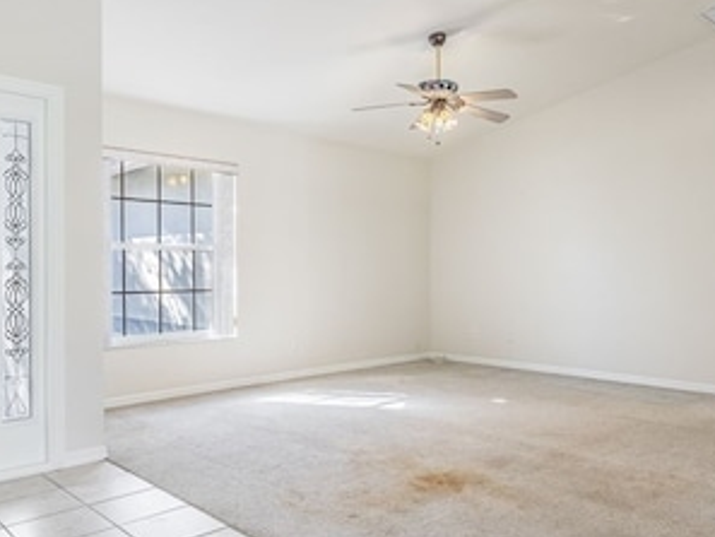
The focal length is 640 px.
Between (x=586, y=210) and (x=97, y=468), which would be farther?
(x=586, y=210)

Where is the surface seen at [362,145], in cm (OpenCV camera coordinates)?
(6, -142, 741)

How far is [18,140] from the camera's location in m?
3.56

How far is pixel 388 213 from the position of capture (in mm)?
7789

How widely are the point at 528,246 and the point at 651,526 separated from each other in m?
4.59

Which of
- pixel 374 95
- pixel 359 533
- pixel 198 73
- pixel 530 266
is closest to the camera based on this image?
pixel 359 533

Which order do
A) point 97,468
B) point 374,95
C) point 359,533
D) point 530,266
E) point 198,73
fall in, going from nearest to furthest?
point 359,533 < point 97,468 < point 198,73 < point 374,95 < point 530,266

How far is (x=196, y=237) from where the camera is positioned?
616cm

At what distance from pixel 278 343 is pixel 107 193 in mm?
2255

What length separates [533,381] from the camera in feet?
21.3

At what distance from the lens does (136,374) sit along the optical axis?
18.0ft

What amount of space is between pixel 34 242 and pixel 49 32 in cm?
118

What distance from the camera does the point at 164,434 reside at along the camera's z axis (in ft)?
14.6

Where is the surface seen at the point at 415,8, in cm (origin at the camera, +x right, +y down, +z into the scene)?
(40, -181, 446)

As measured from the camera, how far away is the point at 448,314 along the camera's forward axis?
808cm

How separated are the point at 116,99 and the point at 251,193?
5.05 feet

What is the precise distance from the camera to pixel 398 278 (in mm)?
7917

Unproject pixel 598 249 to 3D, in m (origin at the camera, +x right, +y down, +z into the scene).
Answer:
(2.48, -0.20, 6.59)

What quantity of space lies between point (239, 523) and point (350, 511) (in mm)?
515

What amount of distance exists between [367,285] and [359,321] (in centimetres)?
43

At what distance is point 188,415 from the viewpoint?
16.4 feet

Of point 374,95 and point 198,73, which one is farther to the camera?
point 374,95

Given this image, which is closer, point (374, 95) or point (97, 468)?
point (97, 468)
